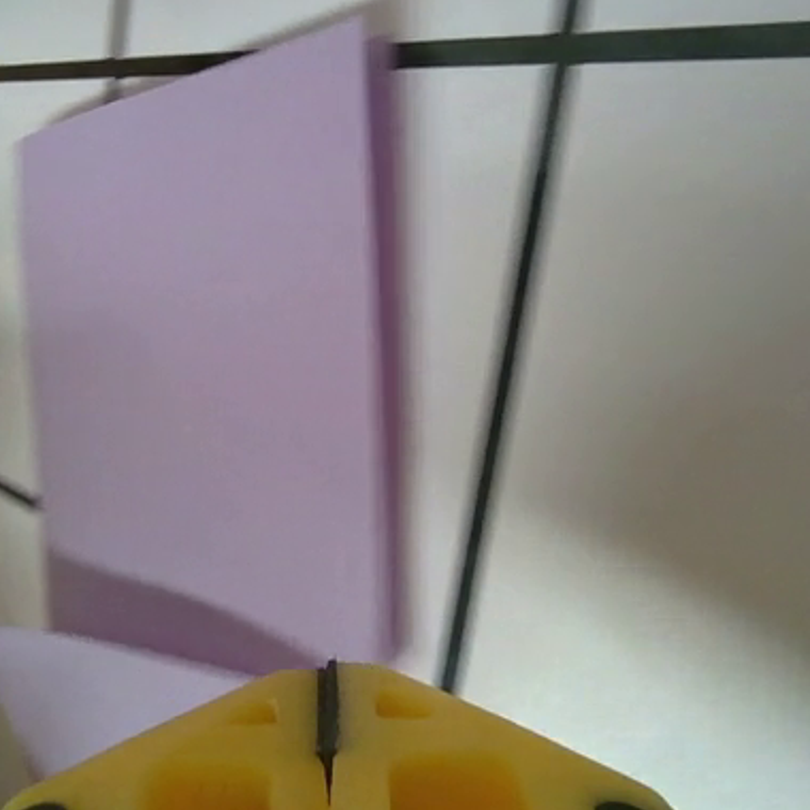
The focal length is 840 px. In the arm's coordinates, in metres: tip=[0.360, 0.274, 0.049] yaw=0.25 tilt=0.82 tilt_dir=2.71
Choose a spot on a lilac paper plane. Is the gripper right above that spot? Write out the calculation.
Lilac paper plane: at (209, 267)
Going straight down, the gripper lands at: (502, 638)
Offset right in the image ≈ -0.058 m
Offset up in the image ≈ 0.061 m
Image right, in the arm's axes = (cos(yaw), sin(yaw)) = (cos(0.25), sin(0.25)) = (0.969, 0.247)
Image up, in the arm's axes = (-sin(yaw), cos(yaw)) = (-0.247, 0.969)
Move = offset right × image right + offset up × image up = -0.058 × (0.969, 0.247) + 0.061 × (-0.247, 0.969) = (-0.071, 0.045) m
New position = tip + move = (0.360, 0.274) + (-0.071, 0.045) = (0.289, 0.319) m
Distance to move = √((-0.071)² + 0.045²) = 0.084 m
Lined up (within 0.02 m)? 0.084 ≥ 0.02, so no
